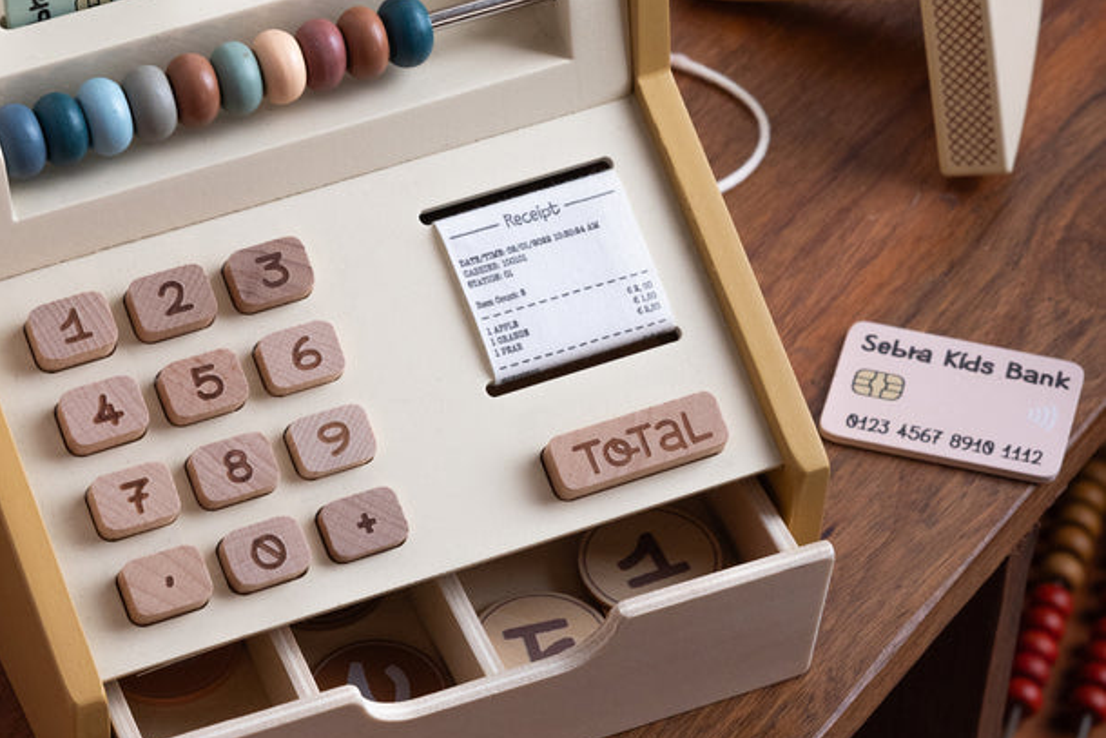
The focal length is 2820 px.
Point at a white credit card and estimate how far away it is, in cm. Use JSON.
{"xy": [952, 401], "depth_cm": 96.4}
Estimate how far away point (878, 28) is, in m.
1.098
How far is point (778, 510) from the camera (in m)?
0.887
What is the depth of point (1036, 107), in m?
1.070
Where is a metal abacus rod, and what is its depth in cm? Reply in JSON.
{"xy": [231, 77], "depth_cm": 85.7}
